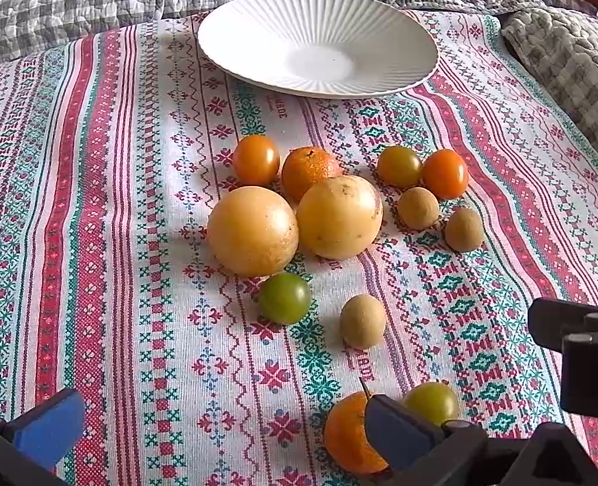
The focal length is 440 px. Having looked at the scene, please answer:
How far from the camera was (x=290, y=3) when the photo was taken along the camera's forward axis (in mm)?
419

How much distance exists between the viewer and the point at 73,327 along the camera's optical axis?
22.6 centimetres

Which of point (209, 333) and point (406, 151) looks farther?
point (406, 151)

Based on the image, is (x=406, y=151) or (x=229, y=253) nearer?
(x=229, y=253)

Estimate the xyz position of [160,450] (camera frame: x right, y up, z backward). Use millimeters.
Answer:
(-65, -100, -186)

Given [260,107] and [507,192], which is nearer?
[507,192]

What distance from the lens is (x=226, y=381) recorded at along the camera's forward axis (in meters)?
0.21

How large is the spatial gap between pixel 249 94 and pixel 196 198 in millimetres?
116

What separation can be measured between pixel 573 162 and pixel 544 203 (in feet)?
0.27

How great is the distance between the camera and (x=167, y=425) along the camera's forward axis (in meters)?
0.19

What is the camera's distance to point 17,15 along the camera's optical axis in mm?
391

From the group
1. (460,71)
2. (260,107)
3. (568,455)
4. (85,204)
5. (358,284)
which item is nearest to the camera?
(568,455)

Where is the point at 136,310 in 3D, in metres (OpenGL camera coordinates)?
(-0.091, -0.037, -0.232)

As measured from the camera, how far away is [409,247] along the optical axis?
275 millimetres

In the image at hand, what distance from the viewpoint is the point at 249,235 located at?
23.0cm

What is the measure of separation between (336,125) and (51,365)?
0.872 feet

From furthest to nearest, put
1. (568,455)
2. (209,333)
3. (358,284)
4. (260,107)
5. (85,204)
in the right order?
(260,107) > (85,204) > (358,284) > (209,333) > (568,455)

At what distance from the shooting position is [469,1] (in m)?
0.47

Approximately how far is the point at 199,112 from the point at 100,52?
0.16m

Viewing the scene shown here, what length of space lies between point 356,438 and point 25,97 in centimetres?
42.3

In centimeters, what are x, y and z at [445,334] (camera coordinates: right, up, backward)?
(8.5, -4.9, -23.7)

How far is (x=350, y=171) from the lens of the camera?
12.37 inches

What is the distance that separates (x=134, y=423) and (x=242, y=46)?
1.090ft
